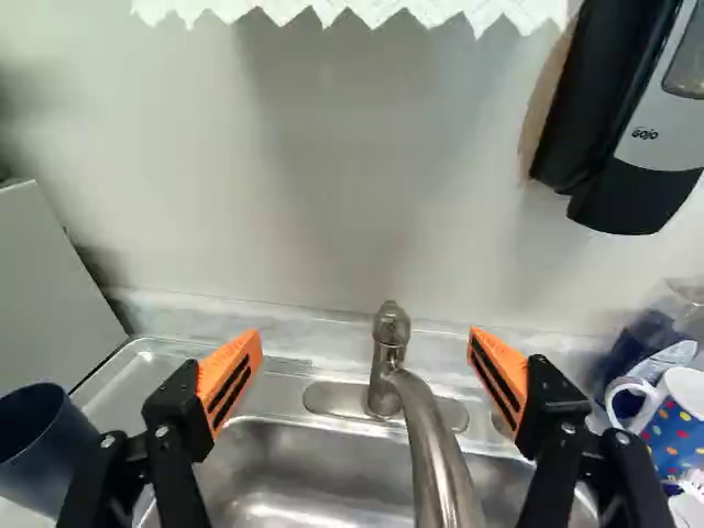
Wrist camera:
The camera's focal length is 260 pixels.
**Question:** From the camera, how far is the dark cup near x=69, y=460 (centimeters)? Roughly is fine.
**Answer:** 25 centimeters

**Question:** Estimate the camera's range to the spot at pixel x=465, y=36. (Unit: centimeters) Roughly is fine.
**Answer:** 25 centimeters

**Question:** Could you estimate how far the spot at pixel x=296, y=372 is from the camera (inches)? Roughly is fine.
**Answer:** 19 inches

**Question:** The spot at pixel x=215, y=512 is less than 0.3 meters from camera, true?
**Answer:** no

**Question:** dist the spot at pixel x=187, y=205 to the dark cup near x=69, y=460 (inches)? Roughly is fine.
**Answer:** 13 inches

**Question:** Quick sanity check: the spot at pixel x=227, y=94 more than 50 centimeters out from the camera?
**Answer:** no

